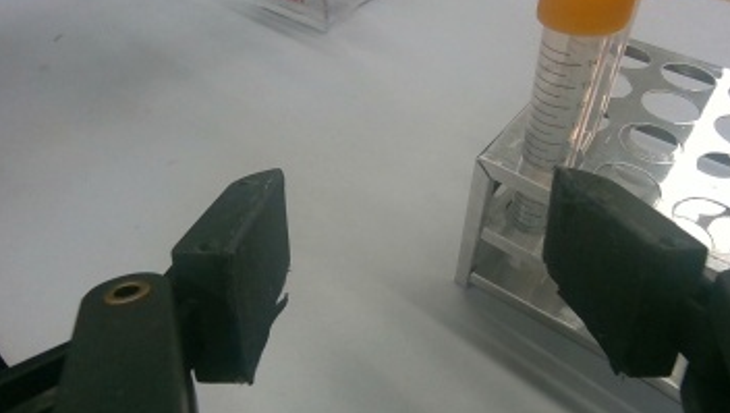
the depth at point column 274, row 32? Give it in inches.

around 13.3in

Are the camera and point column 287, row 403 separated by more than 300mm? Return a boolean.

false

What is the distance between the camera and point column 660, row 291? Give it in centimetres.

around 6.8cm

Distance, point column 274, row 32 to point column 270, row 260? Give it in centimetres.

around 28.9cm

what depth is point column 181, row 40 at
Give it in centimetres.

around 33.4cm

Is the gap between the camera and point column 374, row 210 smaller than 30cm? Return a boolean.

true

